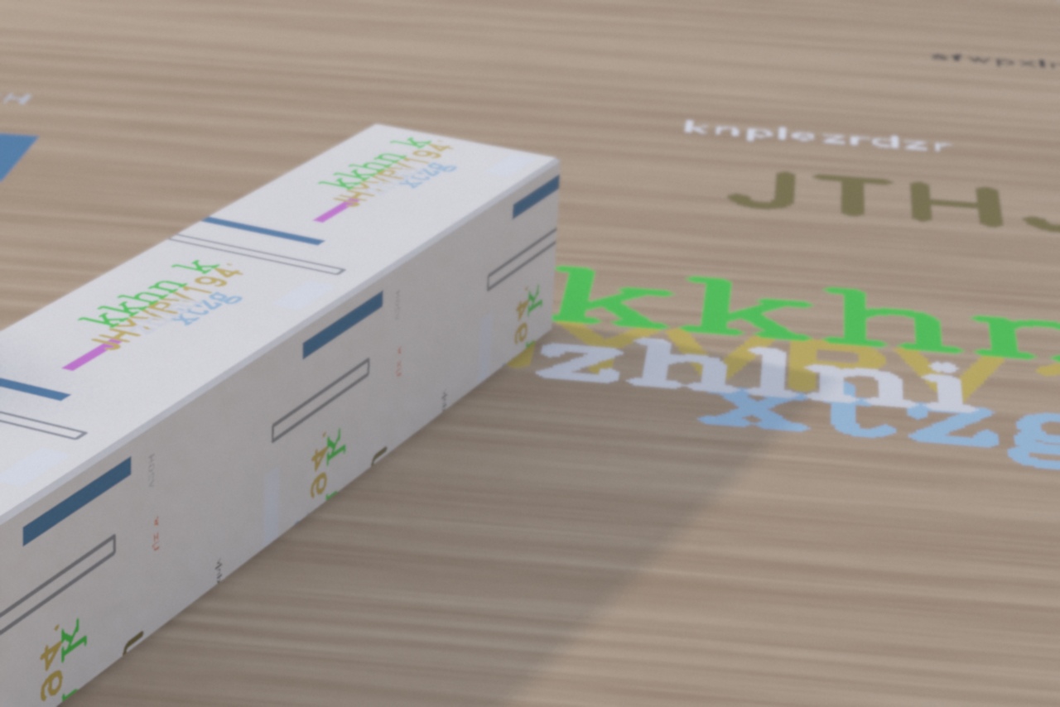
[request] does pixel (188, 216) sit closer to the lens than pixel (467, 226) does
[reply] No
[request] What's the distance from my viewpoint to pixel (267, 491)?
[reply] That's 0.50 m.
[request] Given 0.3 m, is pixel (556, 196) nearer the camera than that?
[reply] No
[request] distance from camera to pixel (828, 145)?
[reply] Roughly 0.73 m from the viewpoint.
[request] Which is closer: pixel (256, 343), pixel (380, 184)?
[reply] Pixel (256, 343) is the nearer one.
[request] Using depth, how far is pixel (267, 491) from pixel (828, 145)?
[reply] I'd say 0.27 m.
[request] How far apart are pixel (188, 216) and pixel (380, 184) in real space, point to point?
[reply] Around 0.10 m.
